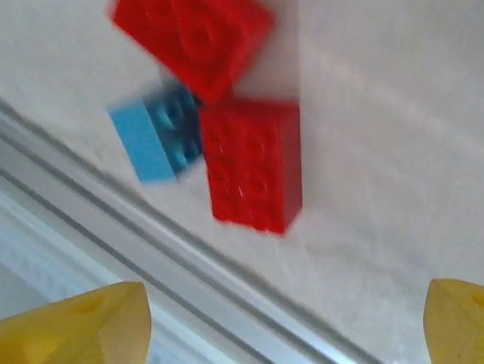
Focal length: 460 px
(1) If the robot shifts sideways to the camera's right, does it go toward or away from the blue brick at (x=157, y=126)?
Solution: Away from.
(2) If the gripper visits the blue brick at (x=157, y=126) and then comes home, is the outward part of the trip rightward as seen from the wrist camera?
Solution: No.
